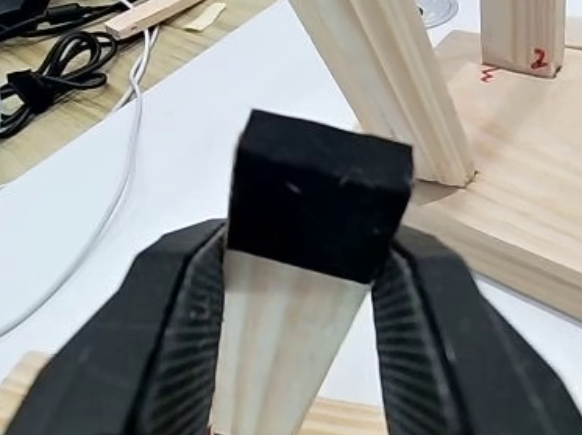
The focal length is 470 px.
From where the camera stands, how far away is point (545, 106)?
221mm

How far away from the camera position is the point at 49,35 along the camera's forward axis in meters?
0.487

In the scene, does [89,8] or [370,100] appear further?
[89,8]

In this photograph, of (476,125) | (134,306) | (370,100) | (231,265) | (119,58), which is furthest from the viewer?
(119,58)

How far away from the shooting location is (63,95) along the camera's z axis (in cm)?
39.4

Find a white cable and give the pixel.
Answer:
[102, 223]

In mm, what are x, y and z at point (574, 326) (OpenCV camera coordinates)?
(106, 41, 175)

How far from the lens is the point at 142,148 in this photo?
309mm

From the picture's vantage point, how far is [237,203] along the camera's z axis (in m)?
0.083

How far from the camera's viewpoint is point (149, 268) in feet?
0.250

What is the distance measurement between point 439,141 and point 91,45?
34.8 cm

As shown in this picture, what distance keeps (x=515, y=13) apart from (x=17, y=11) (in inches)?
19.47

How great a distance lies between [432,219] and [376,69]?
0.073 metres

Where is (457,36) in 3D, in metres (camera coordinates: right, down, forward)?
(0.097, -0.105, 0.274)

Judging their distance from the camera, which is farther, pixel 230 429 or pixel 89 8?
pixel 89 8

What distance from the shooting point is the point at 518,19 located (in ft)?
0.742

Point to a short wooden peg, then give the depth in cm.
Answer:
[280,356], 11.2 cm

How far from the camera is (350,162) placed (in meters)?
0.078

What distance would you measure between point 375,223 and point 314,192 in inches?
0.47
